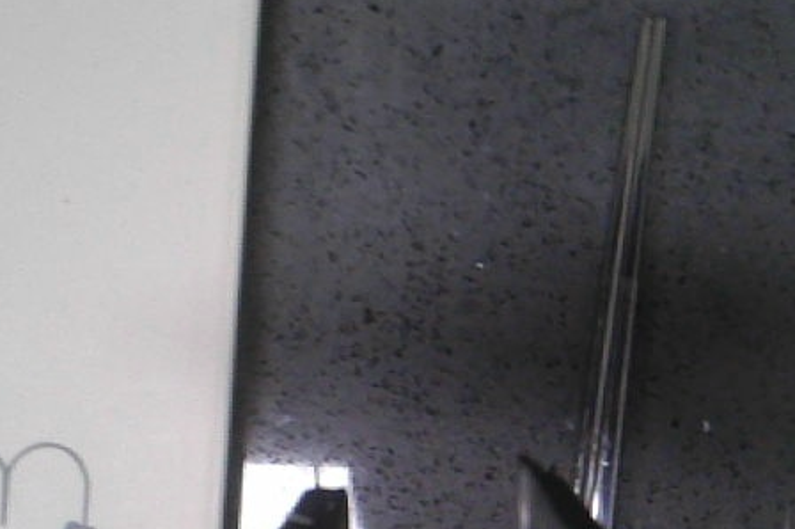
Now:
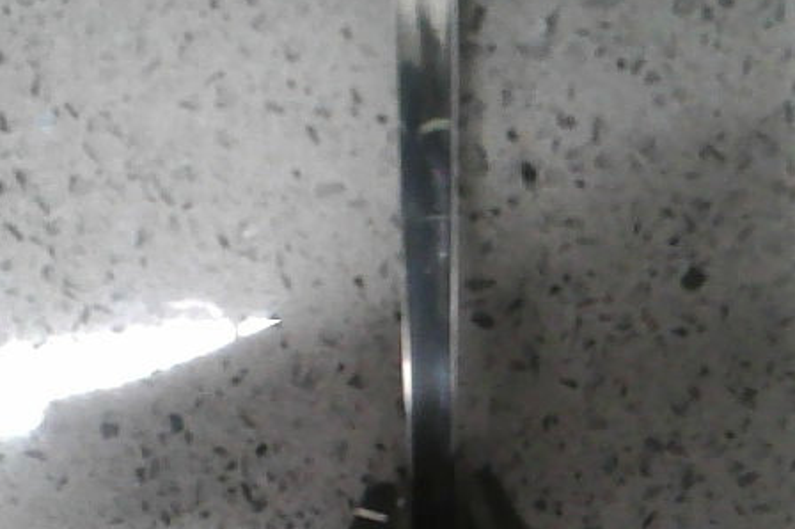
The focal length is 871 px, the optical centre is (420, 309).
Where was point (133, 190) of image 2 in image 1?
[713, 315]
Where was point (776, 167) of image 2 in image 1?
out of view
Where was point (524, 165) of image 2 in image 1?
out of view
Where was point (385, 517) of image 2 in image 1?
on the gripper
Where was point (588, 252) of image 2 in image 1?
out of view
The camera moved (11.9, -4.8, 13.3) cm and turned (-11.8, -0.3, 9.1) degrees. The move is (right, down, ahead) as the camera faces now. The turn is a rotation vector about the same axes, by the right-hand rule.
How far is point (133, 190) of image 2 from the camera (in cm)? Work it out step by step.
Same point in image 1: (713, 315)
Lens distortion: small
With the camera's turn undone = (713, 315) rotated by (11.8, 0.3, -9.1) degrees = (708, 85)
Disparity in x = 708 - 133 = 575 px
Pixels from centre = 708 - 420 = 288 px
Depth = (focal length * move right - pixels from centre * move ahead) / disparity = (871 * 11.9 - 288 * 13.3) / 575 = (10364.9 - 3830.4) / 575 = 6534.5 / 575 = 11.4 cm
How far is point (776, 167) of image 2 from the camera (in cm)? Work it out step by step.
Same point in image 1: out of view, so can't triangulate
Depth: about 11.8 cm
